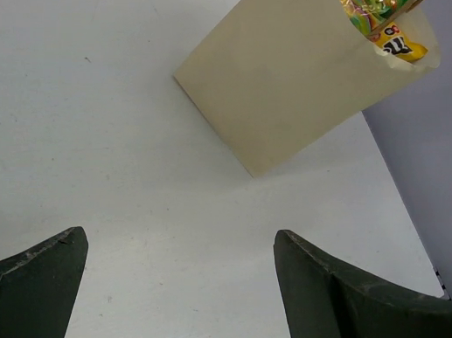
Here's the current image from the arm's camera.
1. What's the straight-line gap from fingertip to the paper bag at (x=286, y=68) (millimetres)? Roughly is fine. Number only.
322
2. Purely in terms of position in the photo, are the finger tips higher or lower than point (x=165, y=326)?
higher
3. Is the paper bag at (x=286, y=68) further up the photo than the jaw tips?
yes
